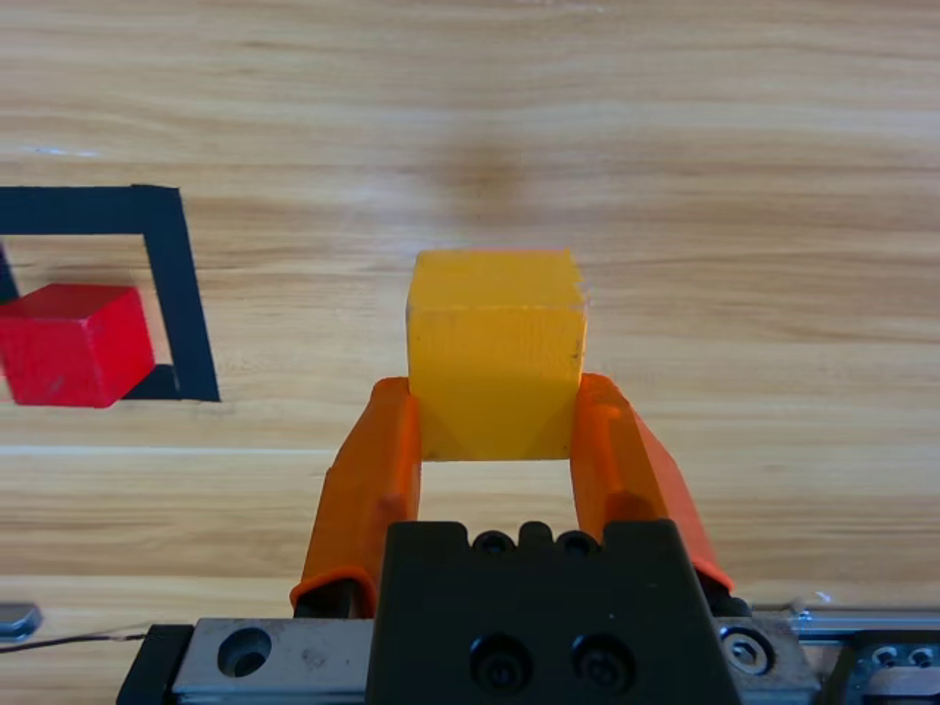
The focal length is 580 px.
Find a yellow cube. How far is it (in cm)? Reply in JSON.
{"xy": [497, 319], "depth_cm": 12.6}
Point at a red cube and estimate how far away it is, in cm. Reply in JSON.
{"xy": [77, 348], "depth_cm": 22.3}
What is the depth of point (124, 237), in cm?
24.4
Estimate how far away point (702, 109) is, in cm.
22.1
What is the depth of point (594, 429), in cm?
11.9
